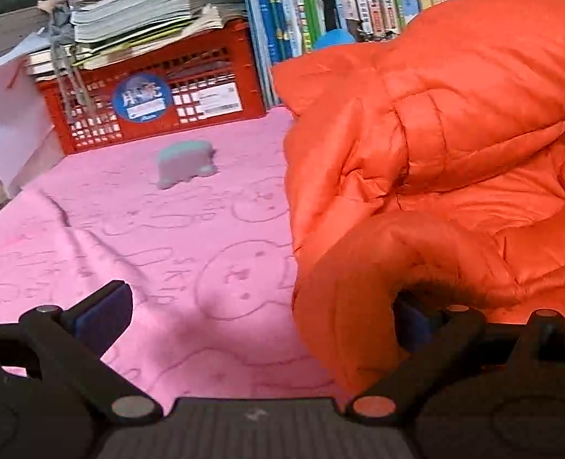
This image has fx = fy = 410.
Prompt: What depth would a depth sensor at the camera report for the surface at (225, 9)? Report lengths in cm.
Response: 45.7 cm

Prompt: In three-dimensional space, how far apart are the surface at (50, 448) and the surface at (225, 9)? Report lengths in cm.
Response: 51.3 cm

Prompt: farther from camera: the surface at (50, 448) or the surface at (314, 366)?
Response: the surface at (314, 366)

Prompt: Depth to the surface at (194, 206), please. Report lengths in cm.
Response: 35.7 cm

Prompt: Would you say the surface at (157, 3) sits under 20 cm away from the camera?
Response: no

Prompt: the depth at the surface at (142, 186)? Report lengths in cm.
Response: 42.4 cm

